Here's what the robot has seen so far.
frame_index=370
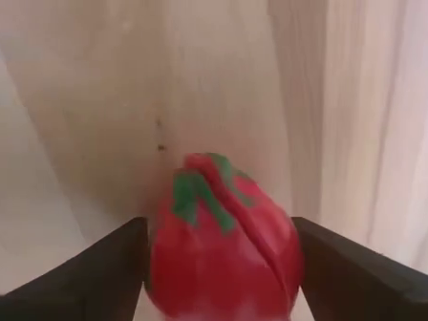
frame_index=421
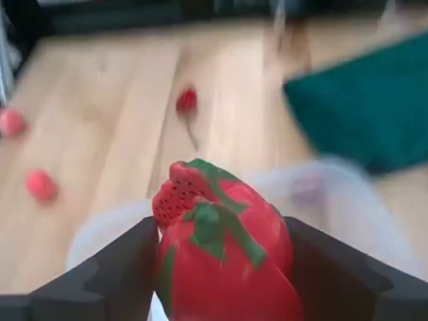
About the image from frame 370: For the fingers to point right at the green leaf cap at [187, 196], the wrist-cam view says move up.
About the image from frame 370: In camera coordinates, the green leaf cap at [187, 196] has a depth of 89 millimeters.
